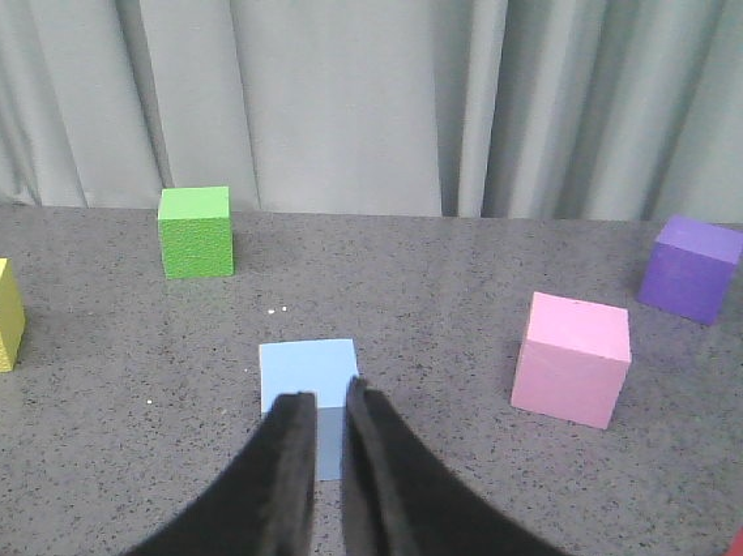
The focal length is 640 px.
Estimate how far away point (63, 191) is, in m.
0.686
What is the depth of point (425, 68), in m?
0.608
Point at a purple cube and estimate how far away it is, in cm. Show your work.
Position in the image: (695, 257)
Endpoints: (676, 312), (706, 223)
Size in pixels = sqrt((706 - 676)^2 + (312 - 223)^2) = 94 px
True size: about 8.0 cm
Distance from the camera = focal length * true size / size in pixels = 640 * 8.0 / 94 = 54.5 cm
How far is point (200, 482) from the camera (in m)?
0.388
